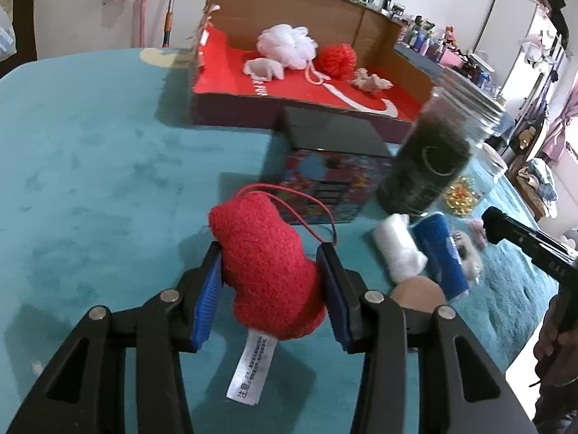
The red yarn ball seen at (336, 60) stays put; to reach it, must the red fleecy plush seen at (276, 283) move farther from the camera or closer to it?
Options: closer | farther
farther
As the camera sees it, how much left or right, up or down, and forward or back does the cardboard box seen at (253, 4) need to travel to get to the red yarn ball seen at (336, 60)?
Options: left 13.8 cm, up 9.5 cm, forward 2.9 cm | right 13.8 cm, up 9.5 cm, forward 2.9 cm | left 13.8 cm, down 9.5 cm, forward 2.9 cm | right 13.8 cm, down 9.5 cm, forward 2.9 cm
right 13.8 cm, down 9.5 cm, forward 2.9 cm
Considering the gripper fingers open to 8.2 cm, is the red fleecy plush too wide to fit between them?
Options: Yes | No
No
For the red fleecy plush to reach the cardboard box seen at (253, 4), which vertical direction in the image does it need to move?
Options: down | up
up
